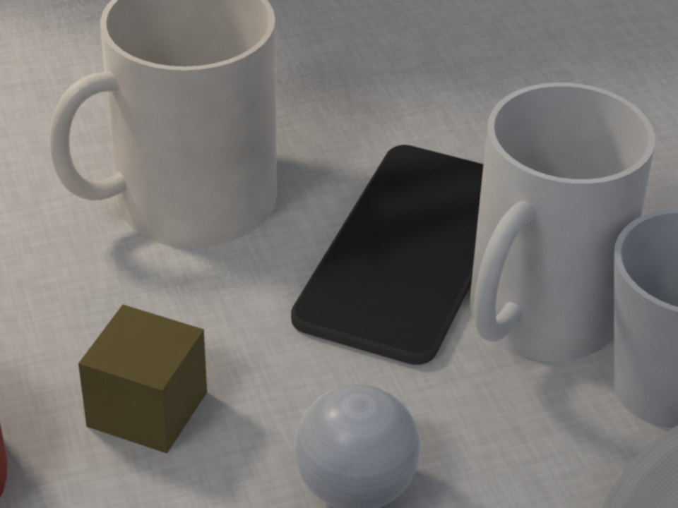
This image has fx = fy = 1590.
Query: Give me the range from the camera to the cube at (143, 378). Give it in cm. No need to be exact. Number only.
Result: 70
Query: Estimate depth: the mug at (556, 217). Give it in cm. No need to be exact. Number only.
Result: 71
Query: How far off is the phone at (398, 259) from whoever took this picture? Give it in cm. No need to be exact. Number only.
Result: 81
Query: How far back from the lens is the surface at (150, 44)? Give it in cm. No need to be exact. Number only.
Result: 84
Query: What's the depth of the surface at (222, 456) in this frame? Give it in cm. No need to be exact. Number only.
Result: 72
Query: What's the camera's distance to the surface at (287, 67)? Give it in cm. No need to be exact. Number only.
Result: 96
